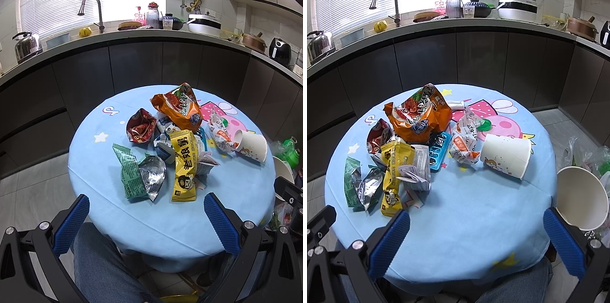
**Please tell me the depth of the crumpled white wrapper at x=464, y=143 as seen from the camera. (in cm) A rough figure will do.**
29

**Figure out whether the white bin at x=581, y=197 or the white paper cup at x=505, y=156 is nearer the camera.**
white paper cup

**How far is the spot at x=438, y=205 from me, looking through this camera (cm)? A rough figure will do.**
25

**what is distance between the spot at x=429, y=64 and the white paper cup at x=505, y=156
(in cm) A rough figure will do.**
79

